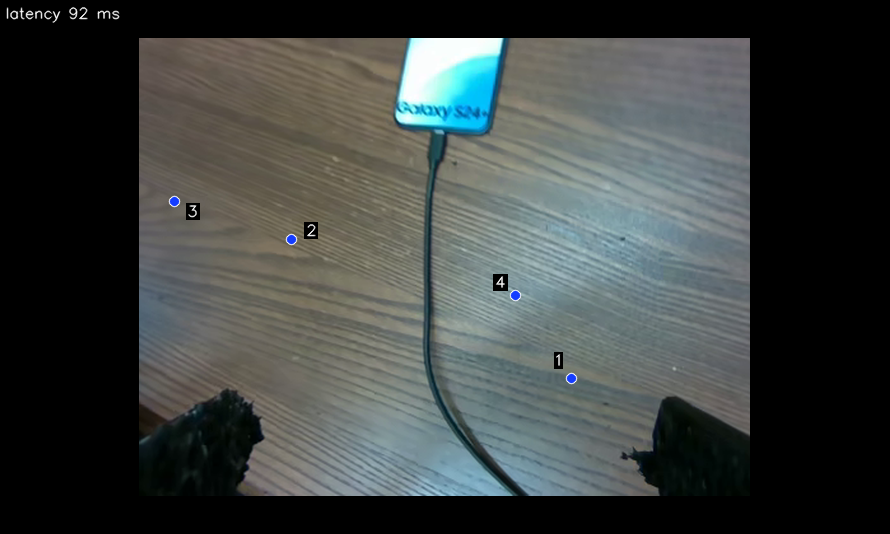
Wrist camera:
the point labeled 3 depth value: 37.5 cm
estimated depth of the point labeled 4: 28.8 cm
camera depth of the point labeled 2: 33.9 cm
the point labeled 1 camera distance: 27.5 cm
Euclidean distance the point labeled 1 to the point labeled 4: 6.7 cm
